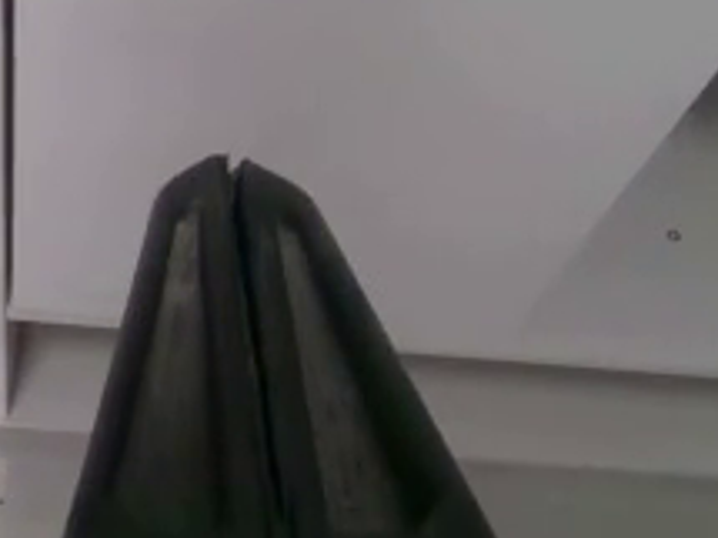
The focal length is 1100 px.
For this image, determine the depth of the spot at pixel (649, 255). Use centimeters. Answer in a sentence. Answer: The estimated depth of the spot at pixel (649, 255) from the camera is 54.7 cm.
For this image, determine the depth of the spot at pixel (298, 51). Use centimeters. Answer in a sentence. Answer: The estimated depth of the spot at pixel (298, 51) from the camera is 33.6 cm.
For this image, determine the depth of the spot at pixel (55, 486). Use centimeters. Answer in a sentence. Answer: The estimated depth of the spot at pixel (55, 486) from the camera is 54.6 cm.
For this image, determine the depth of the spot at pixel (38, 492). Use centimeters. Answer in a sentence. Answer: The estimated depth of the spot at pixel (38, 492) from the camera is 54.1 cm.
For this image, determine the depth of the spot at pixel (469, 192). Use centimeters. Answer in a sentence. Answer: The estimated depth of the spot at pixel (469, 192) from the camera is 40.7 cm.
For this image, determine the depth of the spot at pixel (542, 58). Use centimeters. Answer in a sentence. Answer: The estimated depth of the spot at pixel (542, 58) from the camera is 35.2 cm.
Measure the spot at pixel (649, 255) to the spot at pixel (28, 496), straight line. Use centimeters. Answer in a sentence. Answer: Measured point to point, the spot at pixel (649, 255) and the spot at pixel (28, 496) are 32.3 cm apart.
